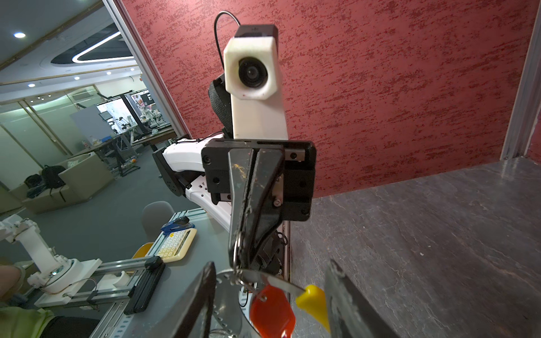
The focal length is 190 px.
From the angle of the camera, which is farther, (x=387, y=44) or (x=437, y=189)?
(x=437, y=189)

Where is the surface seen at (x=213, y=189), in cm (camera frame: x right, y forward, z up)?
(-5.2, 18.4, -2.3)

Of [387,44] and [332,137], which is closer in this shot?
[387,44]

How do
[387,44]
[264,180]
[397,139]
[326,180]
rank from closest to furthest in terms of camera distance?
[264,180] < [387,44] < [397,139] < [326,180]

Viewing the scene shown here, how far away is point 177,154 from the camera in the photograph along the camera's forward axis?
0.389 m

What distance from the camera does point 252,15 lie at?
1.687 ft

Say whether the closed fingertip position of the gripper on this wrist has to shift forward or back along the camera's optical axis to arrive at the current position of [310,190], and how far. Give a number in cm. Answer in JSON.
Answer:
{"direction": "forward", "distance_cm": 8.0}

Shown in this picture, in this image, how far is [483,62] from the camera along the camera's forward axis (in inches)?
19.91

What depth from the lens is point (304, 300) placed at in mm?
101

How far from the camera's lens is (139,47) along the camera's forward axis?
56.8 centimetres

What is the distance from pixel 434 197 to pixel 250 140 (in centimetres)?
62.8

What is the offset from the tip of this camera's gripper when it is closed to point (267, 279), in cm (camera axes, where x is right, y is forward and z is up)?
(0.1, 1.0, -0.9)

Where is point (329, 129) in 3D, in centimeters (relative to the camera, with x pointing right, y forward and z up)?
(21.0, 63.7, 10.8)

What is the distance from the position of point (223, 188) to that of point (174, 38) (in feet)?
1.893

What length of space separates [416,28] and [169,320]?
0.703 m

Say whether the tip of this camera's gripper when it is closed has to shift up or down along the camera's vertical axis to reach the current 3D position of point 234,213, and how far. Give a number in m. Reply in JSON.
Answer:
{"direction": "up", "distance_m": 0.023}

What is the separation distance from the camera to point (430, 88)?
0.548 metres

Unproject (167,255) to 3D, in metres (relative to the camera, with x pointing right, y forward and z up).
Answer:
(-0.353, 0.676, -0.305)

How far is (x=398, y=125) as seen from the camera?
0.607m

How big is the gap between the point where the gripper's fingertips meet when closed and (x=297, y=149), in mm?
104

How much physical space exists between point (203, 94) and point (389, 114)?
0.600 metres

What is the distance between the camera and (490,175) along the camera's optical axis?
54.4 centimetres

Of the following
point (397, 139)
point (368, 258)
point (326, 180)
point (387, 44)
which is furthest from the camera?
point (326, 180)

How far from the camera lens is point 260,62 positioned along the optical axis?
0.402 feet

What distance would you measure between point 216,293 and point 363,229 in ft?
1.353

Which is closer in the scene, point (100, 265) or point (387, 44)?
point (387, 44)

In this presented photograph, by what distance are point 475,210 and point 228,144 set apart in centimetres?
65.4
